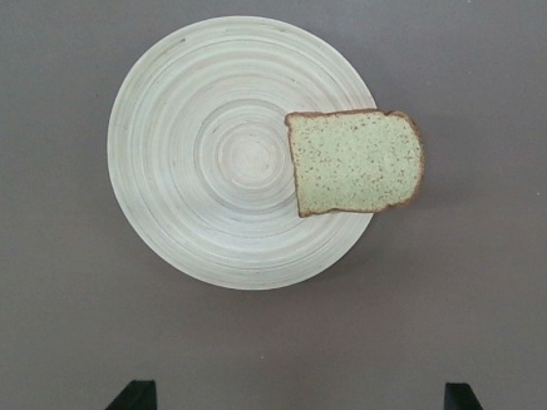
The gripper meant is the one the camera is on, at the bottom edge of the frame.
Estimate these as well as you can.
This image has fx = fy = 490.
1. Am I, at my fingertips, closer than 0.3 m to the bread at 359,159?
no
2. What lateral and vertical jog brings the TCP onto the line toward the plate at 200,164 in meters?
left 0.140 m, up 0.078 m
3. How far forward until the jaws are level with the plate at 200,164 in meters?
about 0.389 m
